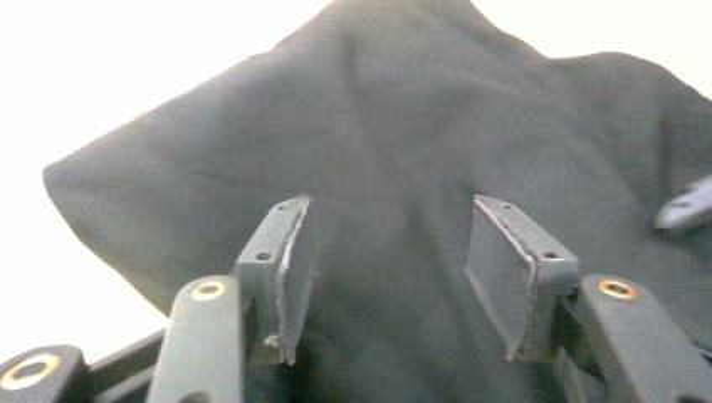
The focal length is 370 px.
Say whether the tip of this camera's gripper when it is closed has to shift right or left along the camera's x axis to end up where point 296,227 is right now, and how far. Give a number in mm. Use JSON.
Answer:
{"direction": "left", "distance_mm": 24}

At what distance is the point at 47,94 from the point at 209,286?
203 millimetres

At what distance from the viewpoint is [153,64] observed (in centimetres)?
21.3

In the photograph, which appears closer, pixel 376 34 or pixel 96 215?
pixel 96 215

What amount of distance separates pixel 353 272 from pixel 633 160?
164mm

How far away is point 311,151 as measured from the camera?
0.18m

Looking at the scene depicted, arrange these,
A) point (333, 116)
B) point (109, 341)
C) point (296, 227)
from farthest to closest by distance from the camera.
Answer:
point (333, 116)
point (109, 341)
point (296, 227)

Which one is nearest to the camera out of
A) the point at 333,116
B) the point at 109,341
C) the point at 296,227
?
the point at 296,227

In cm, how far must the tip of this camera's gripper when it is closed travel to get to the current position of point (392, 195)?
6.1

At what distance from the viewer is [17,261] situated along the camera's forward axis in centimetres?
14.8

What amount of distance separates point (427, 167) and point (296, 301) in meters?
0.12

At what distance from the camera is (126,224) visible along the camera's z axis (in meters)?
0.15

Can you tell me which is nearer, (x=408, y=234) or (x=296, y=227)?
(x=296, y=227)

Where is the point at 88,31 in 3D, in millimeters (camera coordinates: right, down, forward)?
(-166, -106, 224)

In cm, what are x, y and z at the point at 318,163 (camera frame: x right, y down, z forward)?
(-1.9, -1.9, 18.1)

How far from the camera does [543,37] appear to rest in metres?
0.25

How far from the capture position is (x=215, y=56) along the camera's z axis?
0.22m

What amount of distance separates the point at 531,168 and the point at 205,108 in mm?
168

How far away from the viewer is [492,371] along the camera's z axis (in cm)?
12.4

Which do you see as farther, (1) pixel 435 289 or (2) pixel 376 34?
(2) pixel 376 34

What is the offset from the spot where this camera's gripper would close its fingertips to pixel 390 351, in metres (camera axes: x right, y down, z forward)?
(0.002, 0.045, 0.014)

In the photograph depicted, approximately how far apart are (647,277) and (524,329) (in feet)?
0.43

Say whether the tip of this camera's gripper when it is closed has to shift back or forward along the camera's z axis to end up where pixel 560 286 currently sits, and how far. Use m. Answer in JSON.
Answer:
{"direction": "back", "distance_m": 0.044}

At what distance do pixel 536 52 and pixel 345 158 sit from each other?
0.489 ft

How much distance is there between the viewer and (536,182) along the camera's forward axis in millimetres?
183

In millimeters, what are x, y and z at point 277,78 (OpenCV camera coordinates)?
(-42, -66, 194)

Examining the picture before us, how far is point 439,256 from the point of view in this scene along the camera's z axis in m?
0.16
